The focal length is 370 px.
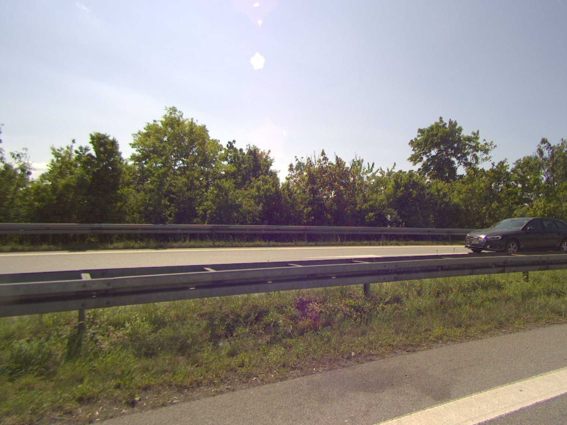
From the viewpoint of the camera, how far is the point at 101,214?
16213 millimetres

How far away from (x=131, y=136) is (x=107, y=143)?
5.20 m

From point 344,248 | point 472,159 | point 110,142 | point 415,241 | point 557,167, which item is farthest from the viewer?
point 557,167

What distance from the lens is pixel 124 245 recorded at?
1252cm

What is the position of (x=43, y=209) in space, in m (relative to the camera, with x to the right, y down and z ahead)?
(-8.36, -0.11, 13.18)

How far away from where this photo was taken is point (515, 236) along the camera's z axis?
13253mm

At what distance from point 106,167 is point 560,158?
107 ft

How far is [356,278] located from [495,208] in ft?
64.0

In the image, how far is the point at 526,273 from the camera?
7.79 meters

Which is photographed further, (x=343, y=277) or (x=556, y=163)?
(x=556, y=163)

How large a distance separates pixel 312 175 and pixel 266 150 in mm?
8034

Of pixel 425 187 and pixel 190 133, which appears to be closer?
pixel 425 187

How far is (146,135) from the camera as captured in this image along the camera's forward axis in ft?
72.7

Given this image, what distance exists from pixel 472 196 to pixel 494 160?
7.79m

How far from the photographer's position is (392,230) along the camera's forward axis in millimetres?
17345

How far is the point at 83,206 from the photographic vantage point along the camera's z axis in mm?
14055

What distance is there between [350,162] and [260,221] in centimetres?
988

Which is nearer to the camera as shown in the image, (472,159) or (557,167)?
(472,159)

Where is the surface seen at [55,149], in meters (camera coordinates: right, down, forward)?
(-9.57, -2.53, 15.90)

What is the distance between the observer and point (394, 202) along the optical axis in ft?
66.6

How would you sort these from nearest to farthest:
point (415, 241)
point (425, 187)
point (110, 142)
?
point (110, 142)
point (415, 241)
point (425, 187)

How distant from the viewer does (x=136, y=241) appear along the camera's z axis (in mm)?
12969

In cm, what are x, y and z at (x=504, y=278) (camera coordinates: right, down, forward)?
(456, 132, 732)
